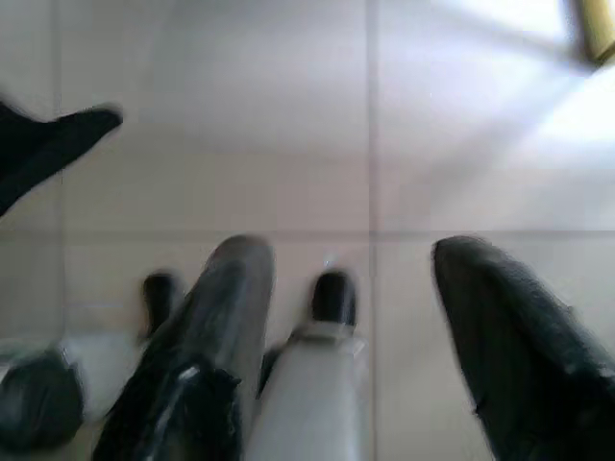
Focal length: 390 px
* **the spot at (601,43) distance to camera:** 21.2 inches
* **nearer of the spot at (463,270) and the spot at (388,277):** the spot at (463,270)
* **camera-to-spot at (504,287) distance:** 2.7 inches
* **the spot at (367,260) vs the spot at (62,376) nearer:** the spot at (62,376)
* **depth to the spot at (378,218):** 23.0 inches
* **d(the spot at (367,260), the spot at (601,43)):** 18.1 inches
